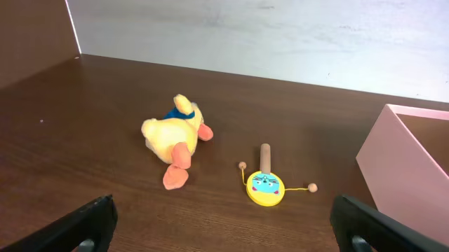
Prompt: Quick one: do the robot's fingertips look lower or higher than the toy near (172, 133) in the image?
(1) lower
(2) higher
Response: (1)

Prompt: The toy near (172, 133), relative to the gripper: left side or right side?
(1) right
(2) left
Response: (2)

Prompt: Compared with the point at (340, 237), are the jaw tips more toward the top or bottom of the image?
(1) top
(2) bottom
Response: (1)

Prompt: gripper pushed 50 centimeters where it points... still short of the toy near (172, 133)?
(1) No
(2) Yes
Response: (1)

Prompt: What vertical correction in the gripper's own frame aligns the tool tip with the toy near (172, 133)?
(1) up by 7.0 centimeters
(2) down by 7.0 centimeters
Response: (2)

